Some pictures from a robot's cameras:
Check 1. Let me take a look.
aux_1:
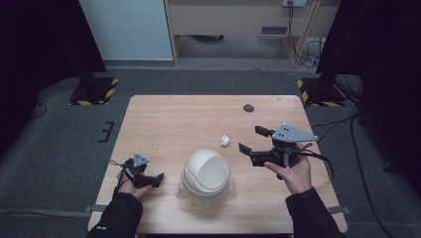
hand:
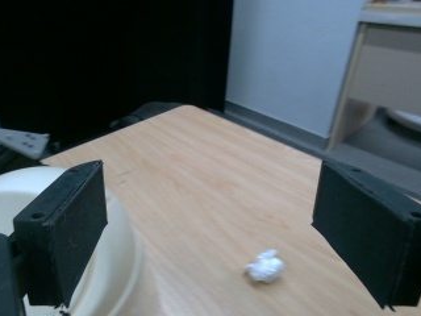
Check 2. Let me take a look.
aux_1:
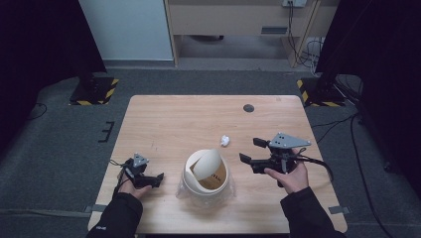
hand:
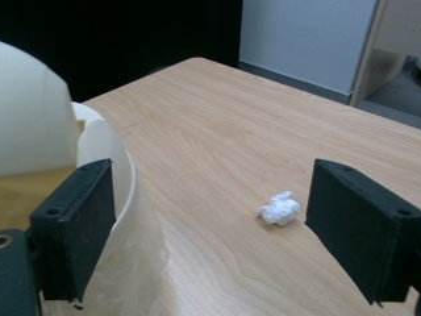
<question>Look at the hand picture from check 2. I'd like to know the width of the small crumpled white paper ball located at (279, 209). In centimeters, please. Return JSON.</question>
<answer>{"value_cm": 3.6}</answer>
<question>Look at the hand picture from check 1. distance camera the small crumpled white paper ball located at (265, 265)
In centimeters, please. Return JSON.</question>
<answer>{"value_cm": 31.8}</answer>
